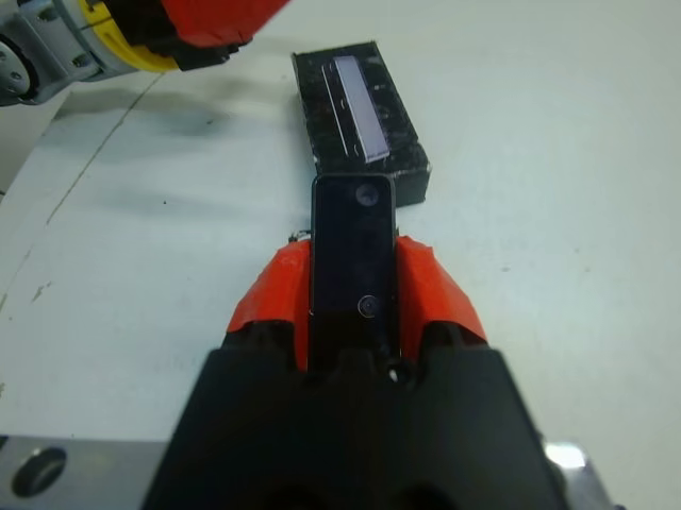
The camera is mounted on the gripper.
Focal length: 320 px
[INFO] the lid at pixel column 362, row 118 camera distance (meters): 0.17
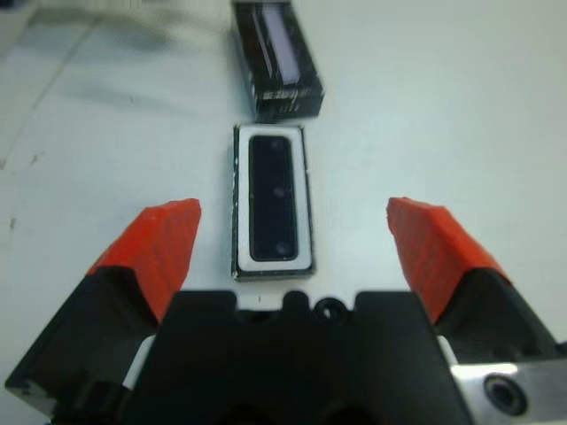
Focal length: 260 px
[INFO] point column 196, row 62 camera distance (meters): 0.22
